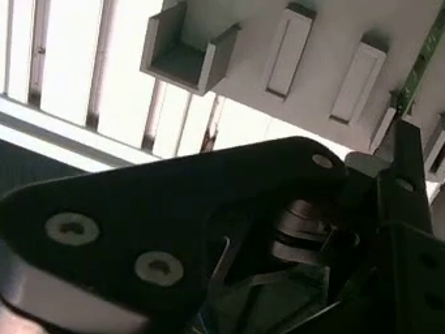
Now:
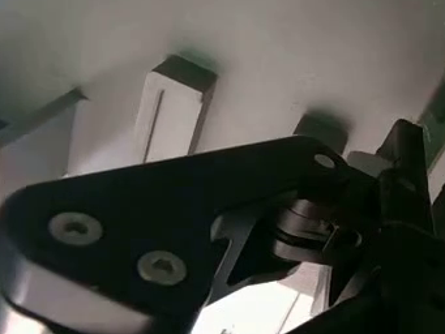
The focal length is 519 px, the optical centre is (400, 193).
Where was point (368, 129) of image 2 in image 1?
[399, 40]
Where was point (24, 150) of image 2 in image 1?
[218, 50]
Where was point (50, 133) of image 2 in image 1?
[226, 44]
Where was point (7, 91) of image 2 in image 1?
[196, 25]
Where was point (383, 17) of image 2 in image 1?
out of view
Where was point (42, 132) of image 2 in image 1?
[224, 42]
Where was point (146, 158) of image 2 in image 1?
[275, 60]
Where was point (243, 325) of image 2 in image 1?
hidden
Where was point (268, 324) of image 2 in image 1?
hidden
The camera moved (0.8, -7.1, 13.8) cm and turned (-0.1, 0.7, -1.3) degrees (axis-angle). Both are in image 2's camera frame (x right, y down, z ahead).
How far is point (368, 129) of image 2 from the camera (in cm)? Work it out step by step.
Same point in image 1: (399, 40)
Lens distortion: small
Corrected for the turn = (399, 40) rotated by (0.1, -0.7, 1.3) degrees = (396, 39)
Shift in y = 39 - 129 = -90 px
Pixels from centre = 39 - 193 = -154 px
Depth = (focal length * move down - pixels from centre * move ahead) / shift = (519 * (-7.1) - (-154) * 13.8) / (-90) = (-3684.9 - (-2125.2)) / (-90) = -1559.7 / (-90) = 17.3 cm
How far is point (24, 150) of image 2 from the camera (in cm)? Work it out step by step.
Same point in image 1: (218, 50)
Lens distortion: too large to triangulate
Depth by eye ≈ 15.4 cm
